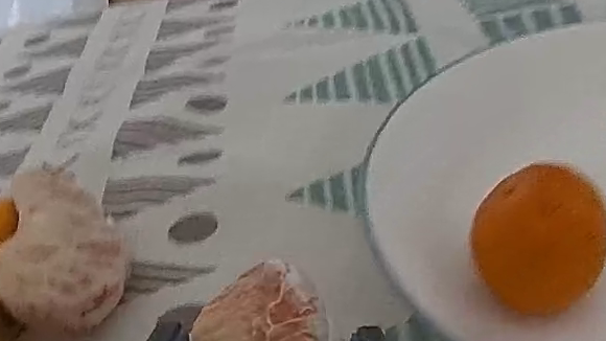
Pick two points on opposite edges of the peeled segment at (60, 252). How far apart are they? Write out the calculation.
Physical span ~ 4.0 cm
Edge pixels: (9, 239), (128, 271)
Apparent span = sqrt((128 - 9)**2 + (271 - 239)**2) = 123 px
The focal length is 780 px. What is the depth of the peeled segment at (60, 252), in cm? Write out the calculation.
Distance from the camera = focal length * physical span / apparent span = 780 * 4.0 / 123 = 25.4 cm
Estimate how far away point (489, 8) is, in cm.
39.8
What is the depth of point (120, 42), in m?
0.46
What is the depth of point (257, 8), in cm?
46.6
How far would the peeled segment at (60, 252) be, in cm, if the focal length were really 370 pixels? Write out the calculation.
Distance from the camera = focal length * physical span / apparent span = 370 * 4.0 / 123 = 12.0 cm
